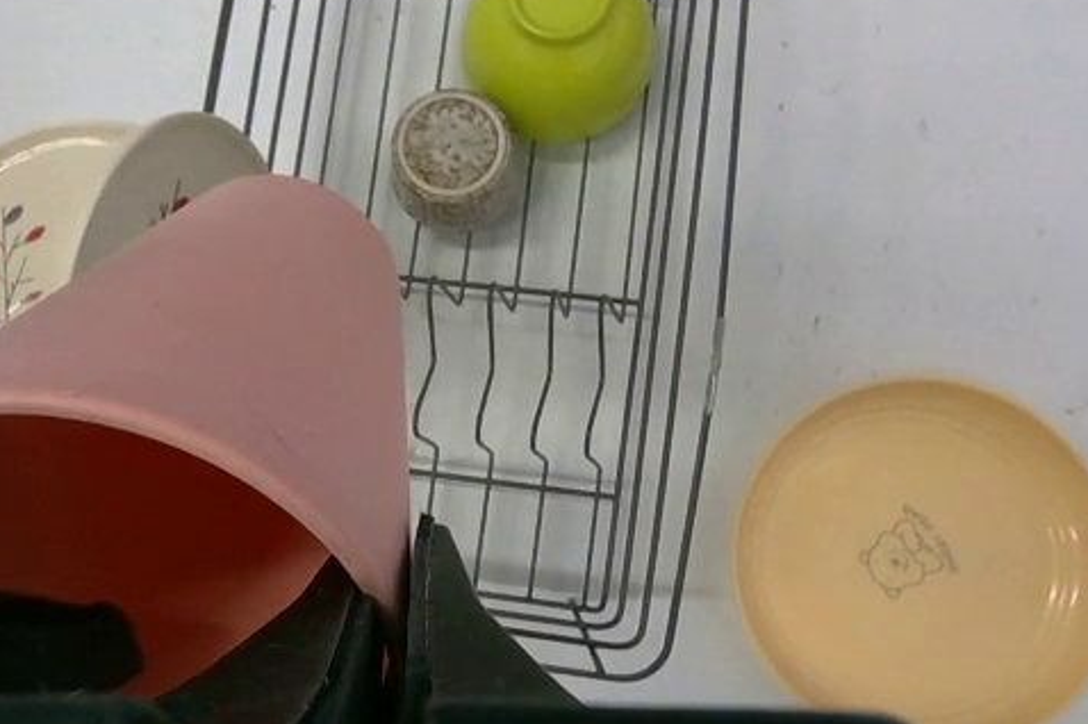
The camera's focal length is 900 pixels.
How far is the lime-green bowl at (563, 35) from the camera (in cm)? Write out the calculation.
Physical size: about 10.4 cm
Edge pixels: (463, 39), (654, 39)
Apparent size = 654 - 463 = 191 px
Distance = focal length * physical size / apparent size = 900 * 10.4 / 191 = 49.0 cm
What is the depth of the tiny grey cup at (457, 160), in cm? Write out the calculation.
Physical size: about 7.5 cm
Edge pixels: (457, 89), (457, 231)
Apparent size = 231 - 89 = 142 px
Distance = focal length * physical size / apparent size = 900 * 7.5 / 142 = 47.5 cm
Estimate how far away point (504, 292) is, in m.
0.524
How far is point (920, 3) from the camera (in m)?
0.527
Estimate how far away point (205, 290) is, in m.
0.141
